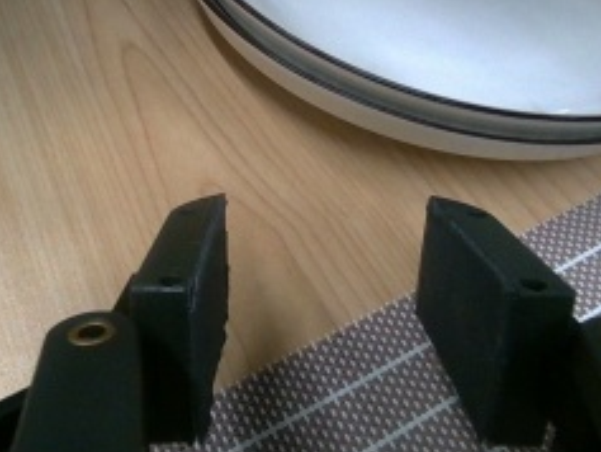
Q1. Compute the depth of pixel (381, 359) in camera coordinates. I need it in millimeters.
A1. roughly 126 millimeters

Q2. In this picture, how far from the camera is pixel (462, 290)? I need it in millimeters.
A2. roughly 85 millimeters

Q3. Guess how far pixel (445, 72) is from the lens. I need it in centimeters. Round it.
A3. roughly 16 centimeters

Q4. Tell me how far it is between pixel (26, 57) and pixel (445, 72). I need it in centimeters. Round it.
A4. roughly 13 centimeters

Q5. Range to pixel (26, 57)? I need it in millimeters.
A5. roughly 164 millimeters

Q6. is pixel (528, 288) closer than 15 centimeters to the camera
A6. yes

